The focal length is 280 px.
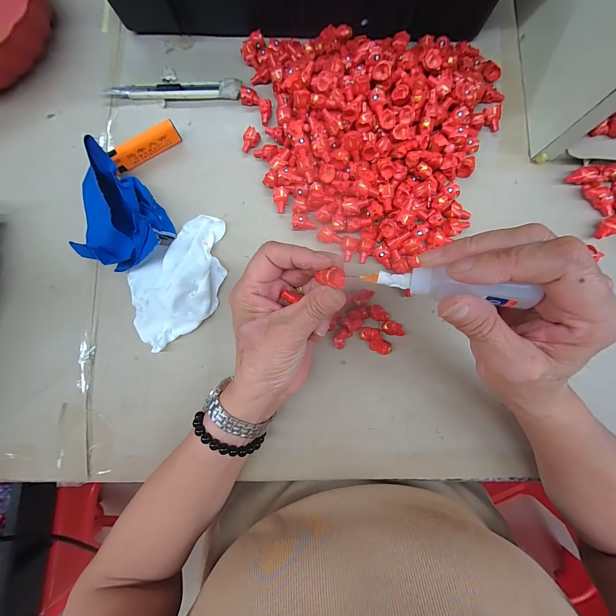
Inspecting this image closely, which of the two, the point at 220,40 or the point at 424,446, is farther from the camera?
the point at 220,40

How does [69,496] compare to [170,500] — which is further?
[69,496]

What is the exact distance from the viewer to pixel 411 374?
26.9 centimetres

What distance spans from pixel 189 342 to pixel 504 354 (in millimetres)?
263

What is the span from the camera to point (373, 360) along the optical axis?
0.277 m

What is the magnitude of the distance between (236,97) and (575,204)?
1.262ft

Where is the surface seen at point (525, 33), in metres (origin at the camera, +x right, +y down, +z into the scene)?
(0.244, -0.307, 0.311)

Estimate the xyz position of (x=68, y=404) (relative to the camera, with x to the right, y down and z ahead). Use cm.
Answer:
(-23.9, 9.7, 27.7)

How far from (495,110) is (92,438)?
1.771 feet

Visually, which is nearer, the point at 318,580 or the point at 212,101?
the point at 318,580

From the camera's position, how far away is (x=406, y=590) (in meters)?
0.182

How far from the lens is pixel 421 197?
0.277 meters

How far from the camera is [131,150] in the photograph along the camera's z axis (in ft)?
0.949

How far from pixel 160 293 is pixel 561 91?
431 mm

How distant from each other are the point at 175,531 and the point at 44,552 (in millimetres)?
494

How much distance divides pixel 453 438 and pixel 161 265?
337 millimetres

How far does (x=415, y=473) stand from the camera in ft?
0.884

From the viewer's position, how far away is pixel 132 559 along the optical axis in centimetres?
22.5

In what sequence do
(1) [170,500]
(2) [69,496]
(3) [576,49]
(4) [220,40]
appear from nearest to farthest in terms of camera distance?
(1) [170,500] < (3) [576,49] < (4) [220,40] < (2) [69,496]

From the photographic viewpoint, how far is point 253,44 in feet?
1.035

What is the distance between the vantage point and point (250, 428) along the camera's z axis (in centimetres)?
22.0

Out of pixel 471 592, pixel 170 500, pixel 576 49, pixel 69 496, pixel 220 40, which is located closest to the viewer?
pixel 471 592

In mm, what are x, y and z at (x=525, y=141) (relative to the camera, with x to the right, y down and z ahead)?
(239, -183, 305)
